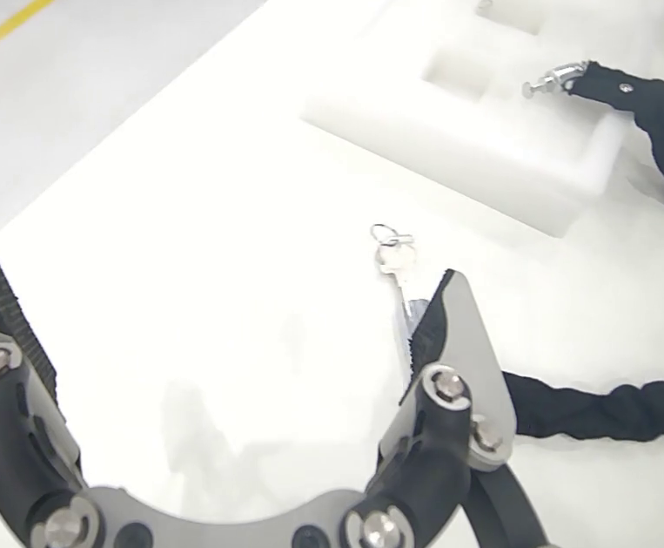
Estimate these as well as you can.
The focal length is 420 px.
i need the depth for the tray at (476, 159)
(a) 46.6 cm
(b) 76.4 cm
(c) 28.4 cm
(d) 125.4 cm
(c)
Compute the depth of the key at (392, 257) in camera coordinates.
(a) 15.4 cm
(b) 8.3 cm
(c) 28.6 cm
(c)
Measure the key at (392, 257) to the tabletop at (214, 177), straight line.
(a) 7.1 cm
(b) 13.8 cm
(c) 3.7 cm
(b)
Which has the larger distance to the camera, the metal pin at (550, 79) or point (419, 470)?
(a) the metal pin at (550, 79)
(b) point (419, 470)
(a)
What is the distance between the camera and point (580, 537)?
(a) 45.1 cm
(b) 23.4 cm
(b)
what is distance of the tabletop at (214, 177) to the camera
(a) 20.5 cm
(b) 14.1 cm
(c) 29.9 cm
(c)
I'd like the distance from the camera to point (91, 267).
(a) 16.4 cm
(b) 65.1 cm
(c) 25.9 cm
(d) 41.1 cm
(c)
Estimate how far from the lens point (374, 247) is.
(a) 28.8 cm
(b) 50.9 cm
(a)
